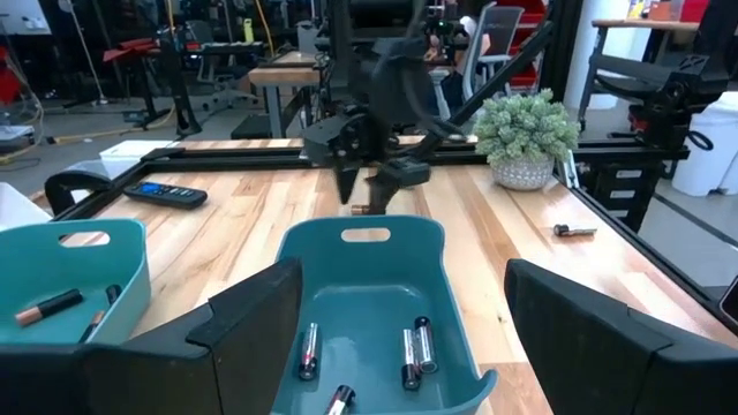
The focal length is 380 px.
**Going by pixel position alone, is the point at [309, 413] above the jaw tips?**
no

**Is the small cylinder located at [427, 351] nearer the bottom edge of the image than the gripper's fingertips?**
yes

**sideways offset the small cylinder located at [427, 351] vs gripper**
1.3 inches right

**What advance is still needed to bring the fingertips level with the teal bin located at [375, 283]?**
9.4 inches

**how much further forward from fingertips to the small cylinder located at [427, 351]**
5.8 inches

